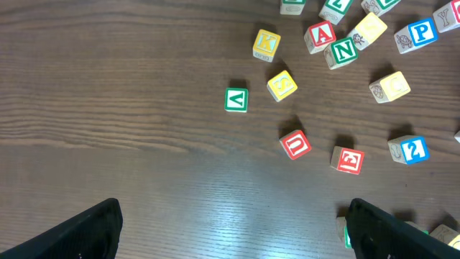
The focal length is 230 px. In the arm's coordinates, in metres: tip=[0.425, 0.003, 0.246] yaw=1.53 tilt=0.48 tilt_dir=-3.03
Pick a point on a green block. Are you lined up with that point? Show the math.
Green block: at (237, 94)
Spot straight below the gripper: (244, 156)
Offset right in the picture ≈ -0.010 m
Offset up in the picture ≈ 0.087 m
Picture right, in the arm's axes = (cos(yaw), sin(yaw)) = (cos(1.53), sin(1.53)) = (0.041, 0.999)
Picture up, in the arm's axes = (-sin(yaw), cos(yaw)) = (-0.999, 0.041)
Move = offset right · picture right + offset up · picture up = -0.010 · (0.041, 0.999) + 0.087 · (-0.999, 0.041) = (-0.087, -0.006) m
Target = tip + move = (0.425, 0.003) + (-0.087, -0.006) = (0.338, -0.003) m
Distance to move = √((-0.087)² + (-0.006)²) = 0.087 m
Lined up (within 0.02 m)? 0.087 ≥ 0.02, so no
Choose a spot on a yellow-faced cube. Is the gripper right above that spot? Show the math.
Yellow-faced cube: at (282, 85)
Spot straight below the gripper: (244, 156)
Offset right in the picture ≈ 0.050 m
Offset up in the picture ≈ 0.098 m
Picture right, in the arm's axes = (cos(yaw), sin(yaw)) = (cos(1.53), sin(1.53)) = (0.041, 0.999)
Picture up, in the arm's axes = (-sin(yaw), cos(yaw)) = (-0.999, 0.041)
Move = offset right · picture right + offset up · picture up = 0.050 · (0.041, 0.999) + 0.098 · (-0.999, 0.041) = (-0.096, 0.054) m
Target = tip + move = (0.425, 0.003) + (-0.096, 0.054) = (0.329, 0.057) m
Distance to move = √((-0.096)² + 0.054²) = 0.110 m
Lined up (within 0.02 m)? 0.110 ≥ 0.02, so no
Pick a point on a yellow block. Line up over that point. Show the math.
Yellow block: at (371, 27)
Spot straight below the gripper: (244, 156)
Offset right in the picture ≈ 0.163 m
Offset up in the picture ≈ 0.173 m
Picture right, in the arm's axes = (cos(yaw), sin(yaw)) = (cos(1.53), sin(1.53)) = (0.041, 0.999)
Picture up, in the arm's axes = (-sin(yaw), cos(yaw)) = (-0.999, 0.041)
Move = offset right · picture right + offset up · picture up = 0.163 · (0.041, 0.999) + 0.173 · (-0.999, 0.041) = (-0.166, 0.170) m
Target = tip + move = (0.425, 0.003) + (-0.166, 0.170) = (0.259, 0.173) m
Distance to move = √((-0.166)² + 0.170²) = 0.238 m
Lined up before moving (within 0.02 m)? 0.238 ≥ 0.02, so no
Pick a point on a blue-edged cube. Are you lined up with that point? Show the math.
Blue-edged cube: at (410, 151)
Spot straight below the gripper: (244, 156)
Offset right in the picture ≈ 0.214 m
Offset up in the picture ≈ 0.013 m
Picture right, in the arm's axes = (cos(yaw), sin(yaw)) = (cos(1.53), sin(1.53)) = (0.041, 0.999)
Picture up, in the arm's axes = (-sin(yaw), cos(yaw)) = (-0.999, 0.041)
Move = offset right · picture right + offset up · picture up = 0.214 · (0.041, 0.999) + 0.013 · (-0.999, 0.041) = (-0.004, 0.214) m
Target = tip + move = (0.425, 0.003) + (-0.004, 0.214) = (0.421, 0.217) m
Distance to move = √((-0.004)² + 0.214²) = 0.214 m
Lined up (within 0.02 m)? 0.214 ≥ 0.02, so no
